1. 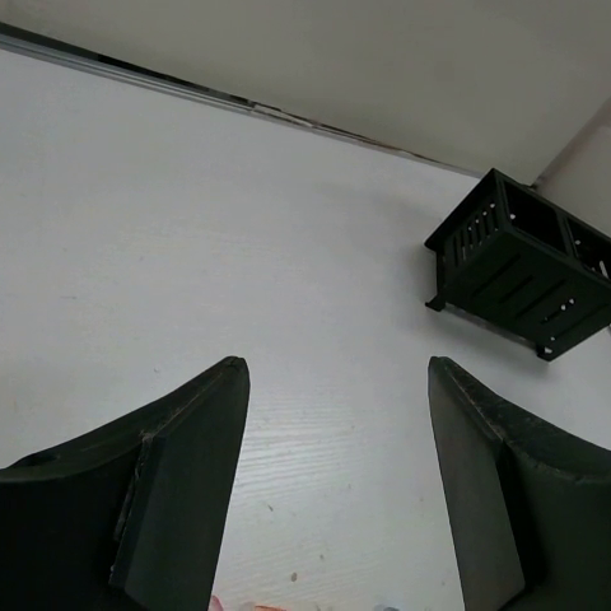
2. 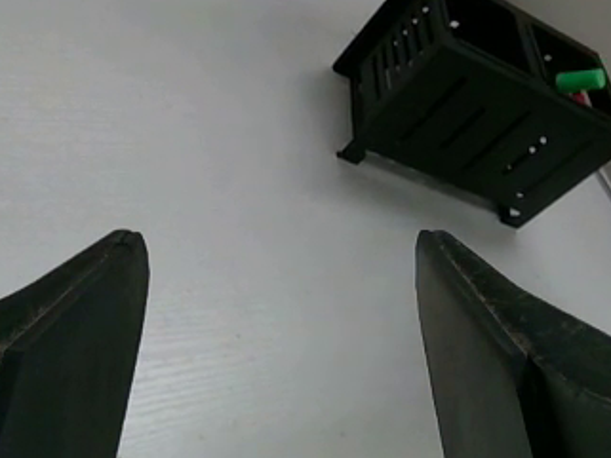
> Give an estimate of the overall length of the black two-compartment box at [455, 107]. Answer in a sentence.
I'd say 21.4 cm.
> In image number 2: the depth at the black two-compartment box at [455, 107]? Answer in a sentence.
The black two-compartment box at [455, 107] sits about 53.3 cm away.
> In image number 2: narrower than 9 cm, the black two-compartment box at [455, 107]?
No
